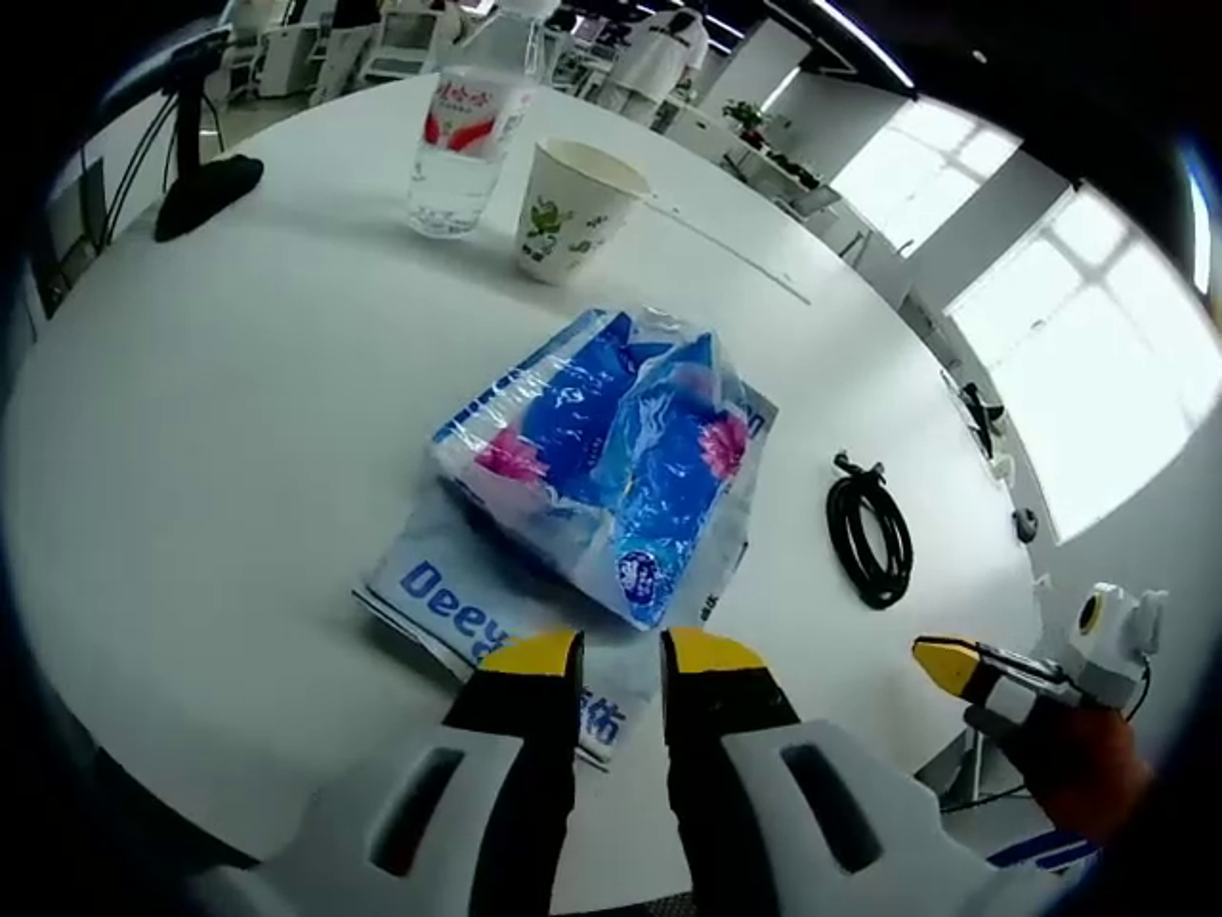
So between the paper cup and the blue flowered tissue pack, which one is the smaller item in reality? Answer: paper cup
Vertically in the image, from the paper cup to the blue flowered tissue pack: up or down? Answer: down
